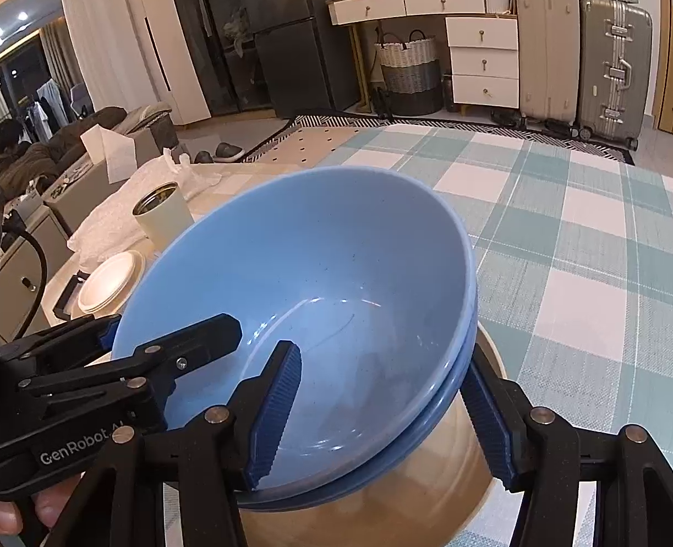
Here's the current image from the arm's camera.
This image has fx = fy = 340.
The surface at (584, 143) to the surface at (318, 214), how far?

191.2cm

From this vantage point, how far off is the surface at (132, 492)?

5.0cm

Could you estimate how far the surface at (193, 117) is from the camera?

308.7cm

How far is the surface at (584, 143) from where the picture was taken?

136.9cm

In three-dimensional space, how far apart are the surface at (345, 125) and the surface at (193, 117)?

203.1cm

Depth-wise, which is further back, the surface at (345, 125) or the surface at (318, 214)?

the surface at (345, 125)

From the camera's point of view, is the surface at (144, 395) or the surface at (334, 242) farther away?

the surface at (334, 242)

